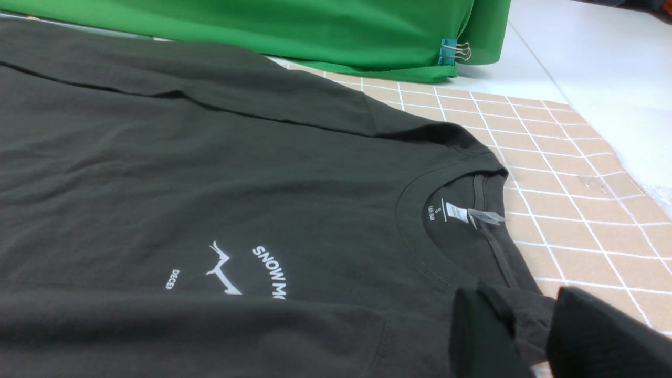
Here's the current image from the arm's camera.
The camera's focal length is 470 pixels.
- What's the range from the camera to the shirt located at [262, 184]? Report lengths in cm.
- 38.8 cm
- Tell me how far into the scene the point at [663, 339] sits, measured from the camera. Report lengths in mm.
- 93 mm
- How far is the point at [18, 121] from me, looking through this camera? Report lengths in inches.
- 16.3 in
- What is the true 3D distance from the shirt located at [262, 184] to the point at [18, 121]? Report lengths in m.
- 0.223 m
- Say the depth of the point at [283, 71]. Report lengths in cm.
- 54.6 cm
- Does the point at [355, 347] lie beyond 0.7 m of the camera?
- no
